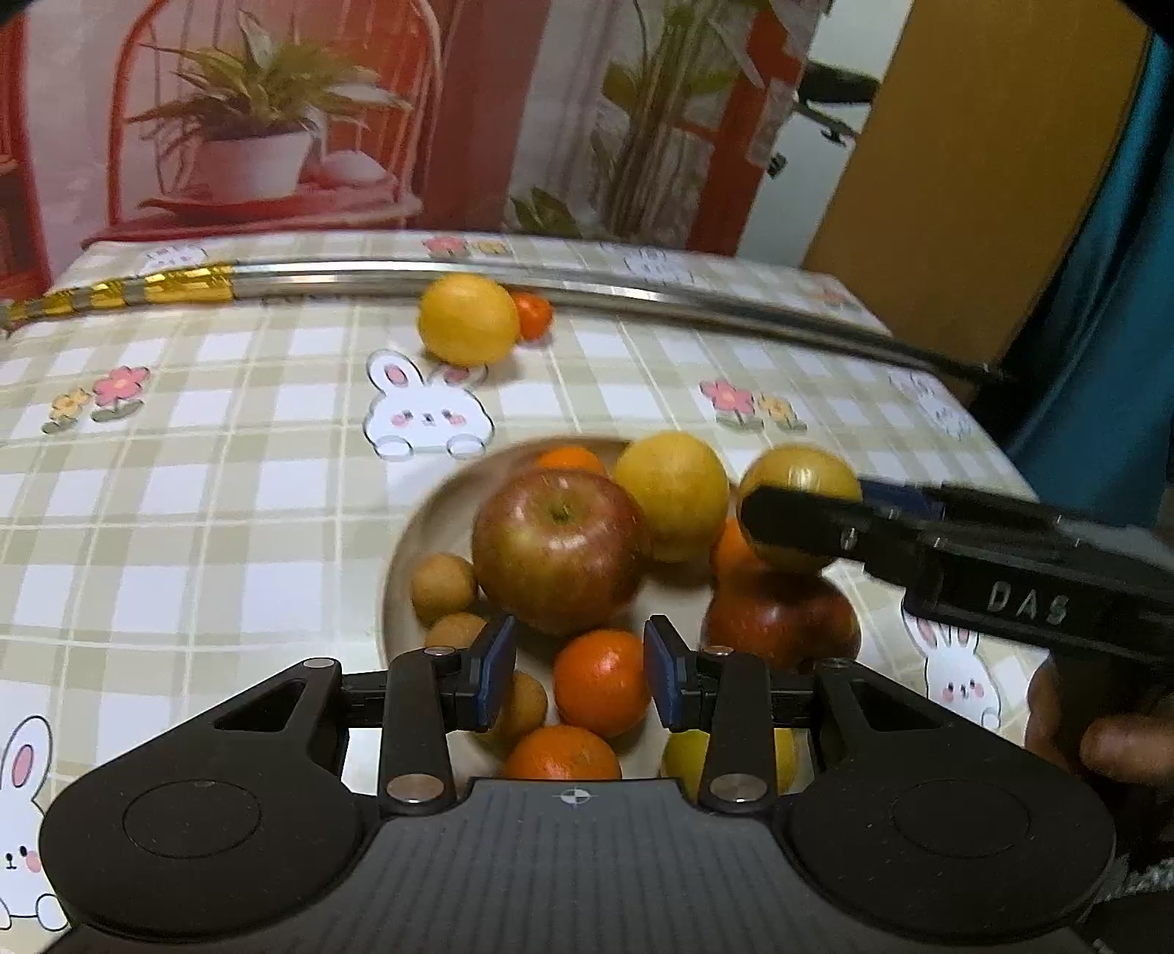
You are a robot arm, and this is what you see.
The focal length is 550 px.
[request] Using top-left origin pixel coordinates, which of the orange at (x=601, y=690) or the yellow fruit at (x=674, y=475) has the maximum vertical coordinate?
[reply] the orange
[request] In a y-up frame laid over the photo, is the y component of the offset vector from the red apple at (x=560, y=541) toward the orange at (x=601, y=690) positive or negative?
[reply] negative
